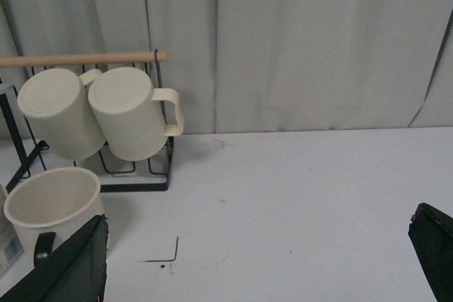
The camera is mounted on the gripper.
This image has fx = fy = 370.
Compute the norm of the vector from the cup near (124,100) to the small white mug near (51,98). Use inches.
3.3 in
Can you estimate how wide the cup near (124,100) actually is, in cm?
9.8 cm
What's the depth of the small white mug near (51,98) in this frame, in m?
0.422 m
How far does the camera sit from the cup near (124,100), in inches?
16.5 in
